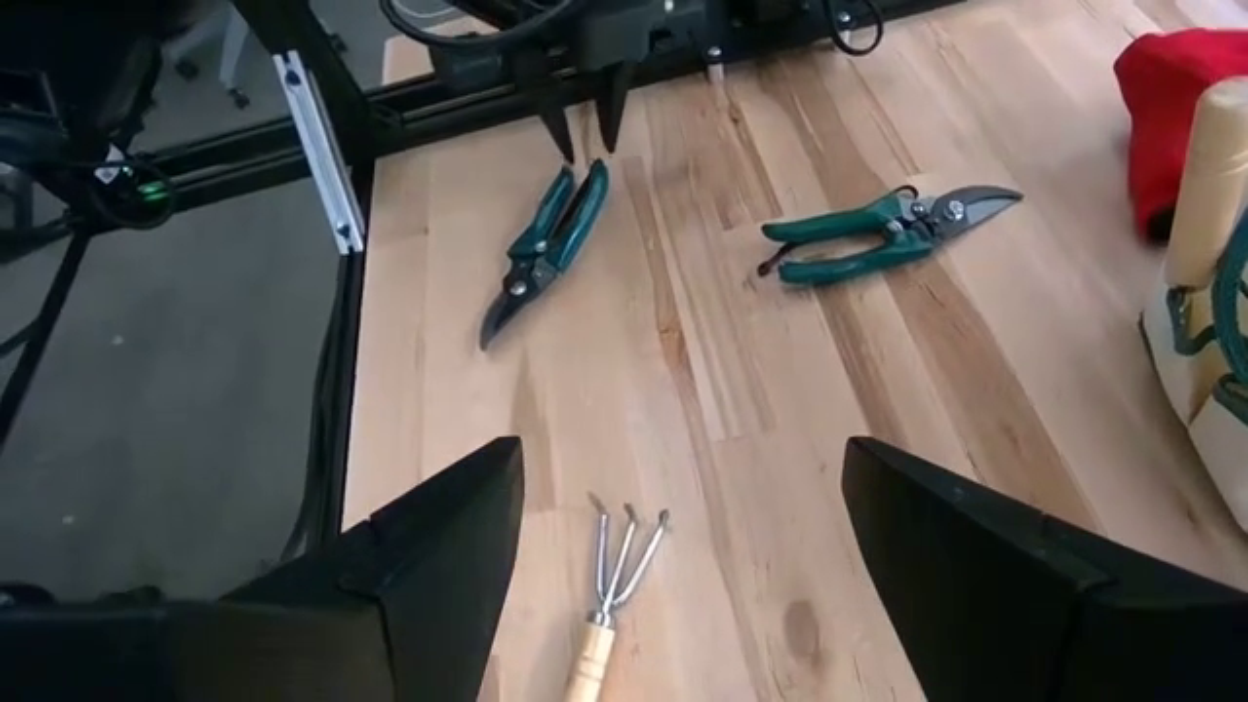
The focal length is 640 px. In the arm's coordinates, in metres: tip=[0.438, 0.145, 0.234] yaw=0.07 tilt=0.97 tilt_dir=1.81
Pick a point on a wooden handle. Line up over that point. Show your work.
Wooden handle: at (1215, 172)
Going straight down, the gripper lands at: (781, 660)
Offset right in the picture ≈ 0.167 m
Offset up in the picture ≈ 0.122 m
Picture right, in the arm's axes = (cos(yaw), sin(yaw)) = (cos(0.07), sin(0.07)) = (0.998, 0.070)
Picture up, in the arm's axes = (-sin(yaw), cos(yaw)) = (-0.070, 0.998)
Move = offset right * picture right + offset up * picture up = 0.167 * (0.998, 0.070) + 0.122 * (-0.070, 0.998) = (0.158, 0.133) m
Target = tip + move = (0.438, 0.145) + (0.158, 0.133) = (0.596, 0.278) m
Distance to move = sqrt(0.158^2 + 0.133^2) = 0.207 m
Lined up before the move (within 0.02 m)? 0.207 >= 0.02, so no
